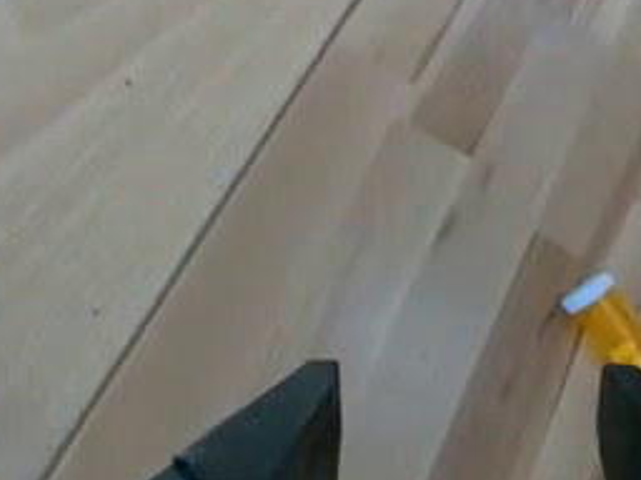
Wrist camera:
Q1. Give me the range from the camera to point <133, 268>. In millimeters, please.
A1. Somewhere near 203 millimeters.

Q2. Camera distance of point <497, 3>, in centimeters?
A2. 45.0 centimeters, roughly.

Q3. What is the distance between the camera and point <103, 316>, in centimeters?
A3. I'd estimate 19.8 centimeters.

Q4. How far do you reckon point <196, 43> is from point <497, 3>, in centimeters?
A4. Best guess: 27.0 centimeters.

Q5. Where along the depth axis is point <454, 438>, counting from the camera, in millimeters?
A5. Point <454, 438> sits about 353 millimeters away.

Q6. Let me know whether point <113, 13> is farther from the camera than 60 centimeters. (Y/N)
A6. N.

